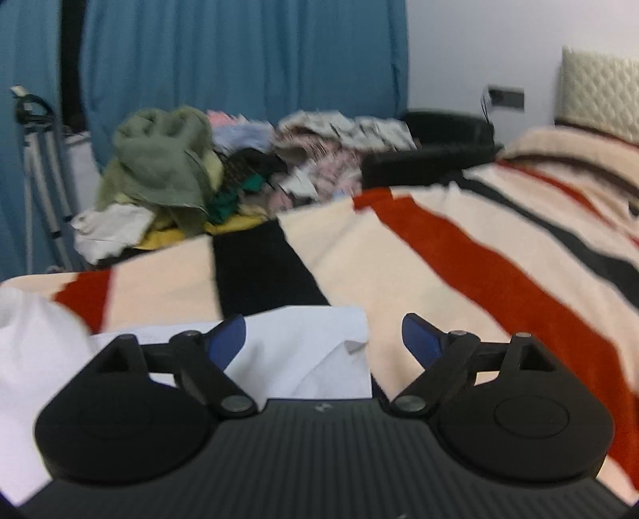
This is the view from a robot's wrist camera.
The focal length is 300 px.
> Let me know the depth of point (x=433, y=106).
1.406 meters.
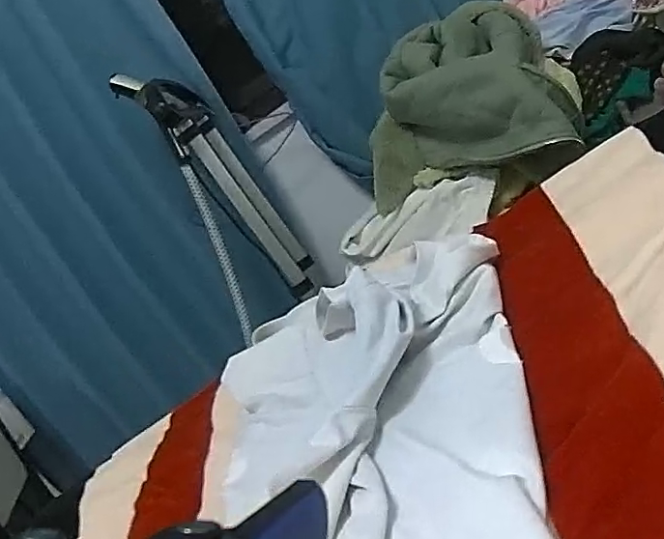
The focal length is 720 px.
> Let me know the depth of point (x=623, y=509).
0.320 meters.
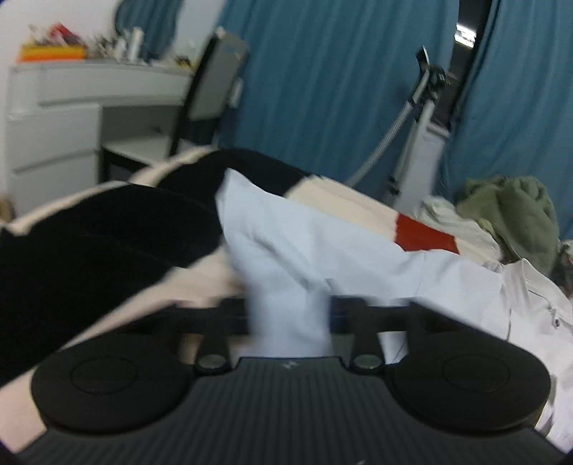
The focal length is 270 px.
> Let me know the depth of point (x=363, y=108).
1.224 meters.
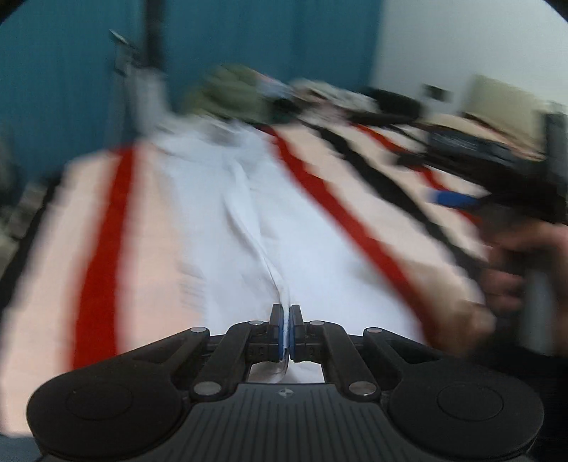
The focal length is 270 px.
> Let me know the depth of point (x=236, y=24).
1.204 meters.
